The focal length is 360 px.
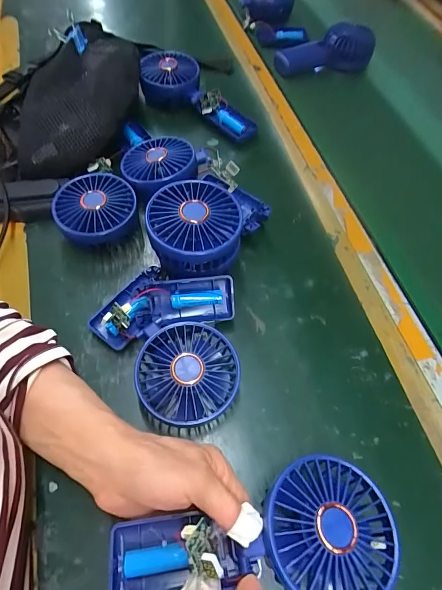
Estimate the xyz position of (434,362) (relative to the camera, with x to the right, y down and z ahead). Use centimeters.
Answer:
(21.4, 6.8, 35.6)

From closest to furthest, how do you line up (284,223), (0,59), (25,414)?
1. (25,414)
2. (284,223)
3. (0,59)

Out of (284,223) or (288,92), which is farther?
(288,92)

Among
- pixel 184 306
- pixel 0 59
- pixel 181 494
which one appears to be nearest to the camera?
pixel 181 494

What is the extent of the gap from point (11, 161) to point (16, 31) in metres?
0.380

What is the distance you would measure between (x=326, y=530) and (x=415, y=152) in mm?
754

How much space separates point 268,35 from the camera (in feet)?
2.147

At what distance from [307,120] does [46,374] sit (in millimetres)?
674

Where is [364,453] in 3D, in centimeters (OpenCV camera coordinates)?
(12.5, 13.9, 31.0)

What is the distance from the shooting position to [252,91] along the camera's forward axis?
1.842 ft

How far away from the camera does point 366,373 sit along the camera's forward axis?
34.7 cm

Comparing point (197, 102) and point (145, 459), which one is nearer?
point (145, 459)

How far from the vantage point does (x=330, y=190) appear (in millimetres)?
468

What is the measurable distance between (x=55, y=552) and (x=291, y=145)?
51.8 centimetres

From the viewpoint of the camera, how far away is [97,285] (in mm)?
386

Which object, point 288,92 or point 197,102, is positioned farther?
point 288,92

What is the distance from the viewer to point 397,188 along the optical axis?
2.582 feet

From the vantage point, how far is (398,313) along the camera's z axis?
37.9cm

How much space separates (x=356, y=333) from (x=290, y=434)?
0.411 feet

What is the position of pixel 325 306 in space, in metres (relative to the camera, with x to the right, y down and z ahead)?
(0.113, 0.012, 0.382)

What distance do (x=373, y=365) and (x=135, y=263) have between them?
272 millimetres

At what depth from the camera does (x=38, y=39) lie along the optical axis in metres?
0.639

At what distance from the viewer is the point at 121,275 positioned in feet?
1.277
